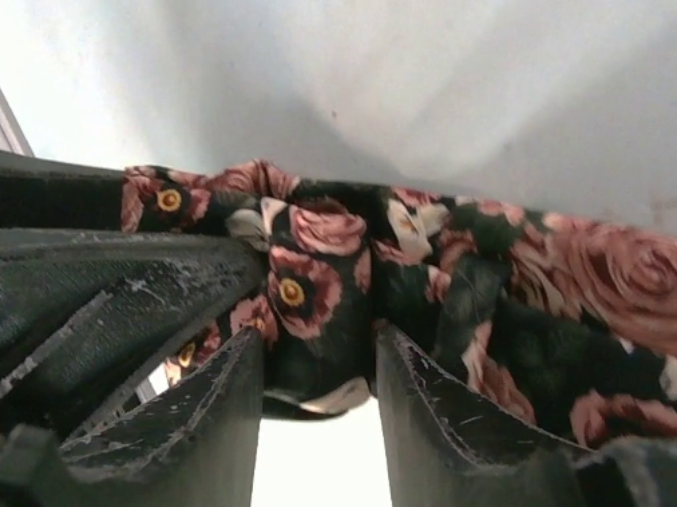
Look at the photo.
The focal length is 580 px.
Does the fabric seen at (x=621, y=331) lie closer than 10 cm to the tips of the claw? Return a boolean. True
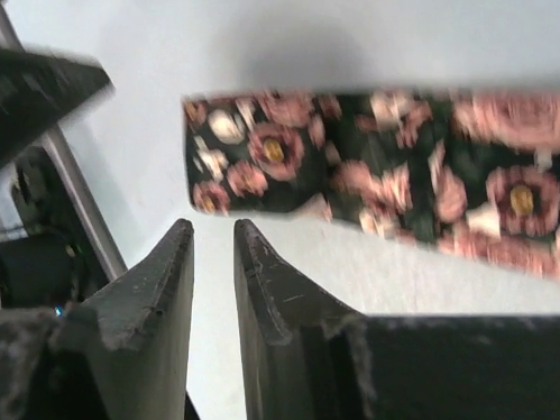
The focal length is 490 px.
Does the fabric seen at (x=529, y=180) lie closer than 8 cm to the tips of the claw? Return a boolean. False
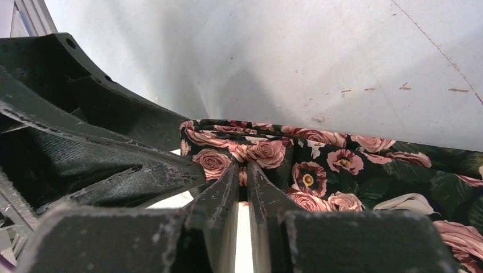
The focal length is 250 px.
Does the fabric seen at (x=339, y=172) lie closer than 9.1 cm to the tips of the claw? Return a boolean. True
